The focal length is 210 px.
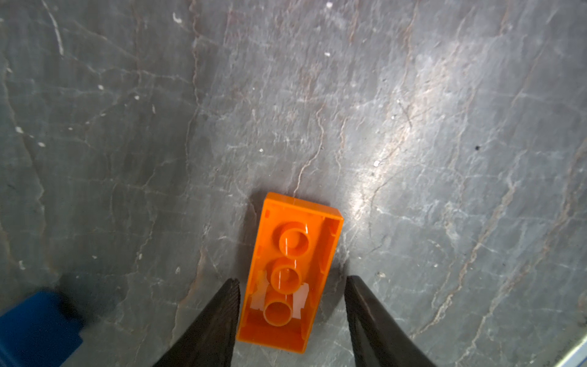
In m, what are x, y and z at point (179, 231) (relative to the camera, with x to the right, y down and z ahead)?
(-0.053, 0.024, 0.096)

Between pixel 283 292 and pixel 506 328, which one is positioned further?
pixel 506 328

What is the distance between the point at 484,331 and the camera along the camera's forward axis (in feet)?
0.350

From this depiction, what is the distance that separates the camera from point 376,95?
8.4cm

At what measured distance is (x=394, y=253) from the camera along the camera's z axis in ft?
0.321

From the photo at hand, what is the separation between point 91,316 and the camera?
0.347ft

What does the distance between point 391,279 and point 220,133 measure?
10.3 cm

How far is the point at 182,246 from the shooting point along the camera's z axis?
0.097m

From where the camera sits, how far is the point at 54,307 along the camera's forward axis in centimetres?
10.0

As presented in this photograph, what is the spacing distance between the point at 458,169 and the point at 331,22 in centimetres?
7.8

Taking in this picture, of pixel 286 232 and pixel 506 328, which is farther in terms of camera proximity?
pixel 506 328

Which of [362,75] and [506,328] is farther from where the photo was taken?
[506,328]

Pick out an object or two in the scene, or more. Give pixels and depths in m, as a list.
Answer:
- orange oblong lego brick (290, 270): 0.088 m

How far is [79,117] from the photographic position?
8.6 centimetres

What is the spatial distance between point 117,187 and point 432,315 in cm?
16.3

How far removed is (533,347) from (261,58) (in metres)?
0.192

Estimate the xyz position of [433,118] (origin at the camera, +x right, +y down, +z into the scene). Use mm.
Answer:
(59, -22, 85)

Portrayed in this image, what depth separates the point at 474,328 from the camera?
10.6 cm
